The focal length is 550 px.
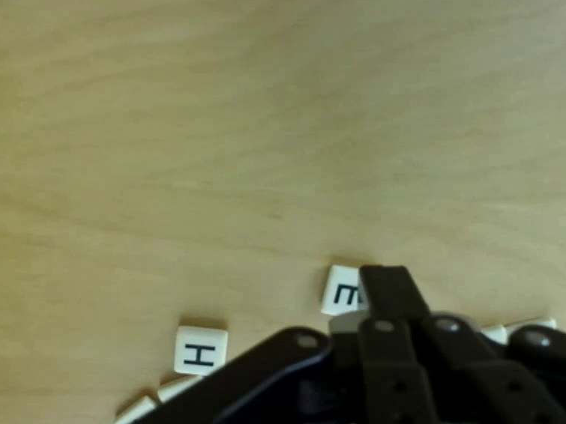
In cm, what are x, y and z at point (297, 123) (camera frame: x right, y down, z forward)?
(0.5, -2.9, 18.1)

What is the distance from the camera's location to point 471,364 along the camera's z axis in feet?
0.345

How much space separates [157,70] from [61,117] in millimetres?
35

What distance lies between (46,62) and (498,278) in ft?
0.558

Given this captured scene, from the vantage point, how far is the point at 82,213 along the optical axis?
0.188 m

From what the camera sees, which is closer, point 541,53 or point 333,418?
point 333,418

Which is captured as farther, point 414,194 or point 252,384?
point 414,194

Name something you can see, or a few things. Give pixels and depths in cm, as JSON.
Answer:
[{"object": "table", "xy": [67, 150], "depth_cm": 18.1}]

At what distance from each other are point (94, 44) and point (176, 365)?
115 millimetres

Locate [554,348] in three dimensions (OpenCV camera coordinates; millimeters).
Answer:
(57, 29, 115)

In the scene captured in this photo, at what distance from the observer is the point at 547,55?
0.176 meters

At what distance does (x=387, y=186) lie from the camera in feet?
0.619

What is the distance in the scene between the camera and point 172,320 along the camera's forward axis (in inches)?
7.98

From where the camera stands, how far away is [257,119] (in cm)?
18.0

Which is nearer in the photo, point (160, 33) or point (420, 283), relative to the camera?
point (160, 33)

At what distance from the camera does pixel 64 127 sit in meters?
0.178

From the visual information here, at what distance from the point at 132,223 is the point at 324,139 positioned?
0.072 meters

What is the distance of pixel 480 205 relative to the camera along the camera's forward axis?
192mm
